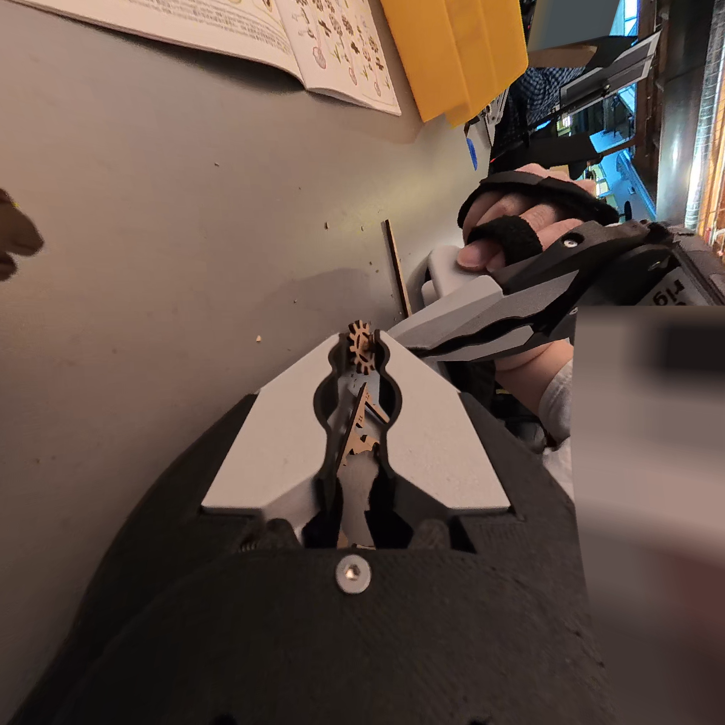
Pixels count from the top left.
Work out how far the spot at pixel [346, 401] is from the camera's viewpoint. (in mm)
160 mm, roughly.
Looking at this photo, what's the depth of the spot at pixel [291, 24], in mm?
The camera is 159 mm from the spot at pixel [291, 24].
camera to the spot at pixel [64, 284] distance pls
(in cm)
Somewhere near 7 cm.
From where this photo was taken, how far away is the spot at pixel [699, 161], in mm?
Depth: 4366 mm.
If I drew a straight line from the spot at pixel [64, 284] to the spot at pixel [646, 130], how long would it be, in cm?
About 746 cm apart.
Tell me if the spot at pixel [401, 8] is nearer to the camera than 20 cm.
Nope.
